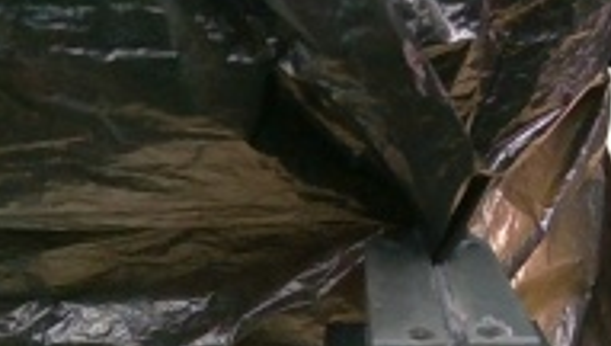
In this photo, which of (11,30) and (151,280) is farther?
(151,280)

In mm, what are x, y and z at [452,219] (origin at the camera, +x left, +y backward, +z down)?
(-20, -94, 6)

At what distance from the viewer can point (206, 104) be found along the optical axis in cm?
9.1

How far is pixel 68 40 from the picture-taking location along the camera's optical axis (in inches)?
3.54

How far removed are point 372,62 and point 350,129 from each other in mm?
11

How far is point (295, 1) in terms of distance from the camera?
80 mm

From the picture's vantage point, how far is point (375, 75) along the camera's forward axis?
0.273 ft

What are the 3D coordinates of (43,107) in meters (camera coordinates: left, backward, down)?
(0.034, -0.094, -0.008)

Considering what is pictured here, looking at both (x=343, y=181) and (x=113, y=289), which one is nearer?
(x=343, y=181)

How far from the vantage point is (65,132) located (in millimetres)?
95

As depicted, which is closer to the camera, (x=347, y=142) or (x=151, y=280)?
(x=347, y=142)

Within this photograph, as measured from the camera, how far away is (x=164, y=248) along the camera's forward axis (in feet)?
0.37

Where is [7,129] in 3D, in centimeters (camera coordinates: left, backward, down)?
(3.9, -9.5, -0.5)

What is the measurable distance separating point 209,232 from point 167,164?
0.054ft

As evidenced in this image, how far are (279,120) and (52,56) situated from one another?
29 mm

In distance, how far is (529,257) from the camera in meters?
0.14

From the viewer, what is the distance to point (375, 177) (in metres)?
0.10

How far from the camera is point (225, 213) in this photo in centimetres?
10.4

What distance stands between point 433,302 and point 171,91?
4.2 centimetres

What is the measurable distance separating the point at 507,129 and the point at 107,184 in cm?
5.9
